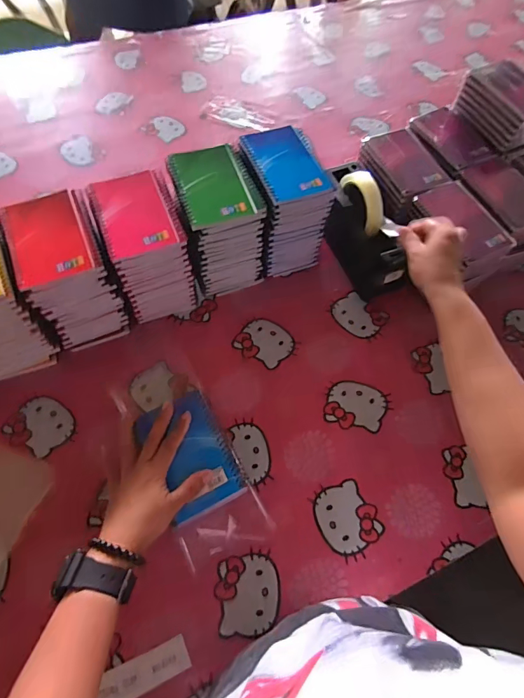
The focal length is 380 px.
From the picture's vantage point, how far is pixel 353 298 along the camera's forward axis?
60.8 cm

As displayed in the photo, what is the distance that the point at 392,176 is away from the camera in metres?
0.572

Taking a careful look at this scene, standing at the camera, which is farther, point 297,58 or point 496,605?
point 297,58

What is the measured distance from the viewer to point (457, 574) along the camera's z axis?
17.39 inches

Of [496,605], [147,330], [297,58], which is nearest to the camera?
[496,605]

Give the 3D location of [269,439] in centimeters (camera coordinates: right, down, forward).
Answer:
(1.1, 12.0, 51.0)

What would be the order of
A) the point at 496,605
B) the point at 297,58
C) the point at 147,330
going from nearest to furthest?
the point at 496,605 < the point at 147,330 < the point at 297,58

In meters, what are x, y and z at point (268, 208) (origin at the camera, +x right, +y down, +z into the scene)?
(0.009, -0.181, 0.489)

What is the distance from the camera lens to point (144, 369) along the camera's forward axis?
0.546 m

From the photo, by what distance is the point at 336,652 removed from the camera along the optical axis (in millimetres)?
252

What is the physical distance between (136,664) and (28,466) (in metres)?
0.255

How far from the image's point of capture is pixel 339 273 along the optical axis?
627 mm

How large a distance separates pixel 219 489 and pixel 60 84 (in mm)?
891

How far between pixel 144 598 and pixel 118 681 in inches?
2.86

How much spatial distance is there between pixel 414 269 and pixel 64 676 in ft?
1.624

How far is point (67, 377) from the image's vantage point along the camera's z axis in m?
0.535

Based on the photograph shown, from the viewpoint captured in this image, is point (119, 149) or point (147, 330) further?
point (119, 149)

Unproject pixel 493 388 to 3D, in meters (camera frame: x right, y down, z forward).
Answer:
(0.228, 0.039, 0.372)

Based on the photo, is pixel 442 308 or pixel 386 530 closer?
pixel 442 308

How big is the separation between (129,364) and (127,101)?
1.966 ft

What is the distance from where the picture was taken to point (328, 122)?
2.631 feet

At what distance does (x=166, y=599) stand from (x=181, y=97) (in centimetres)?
89.6

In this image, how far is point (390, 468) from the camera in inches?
19.82
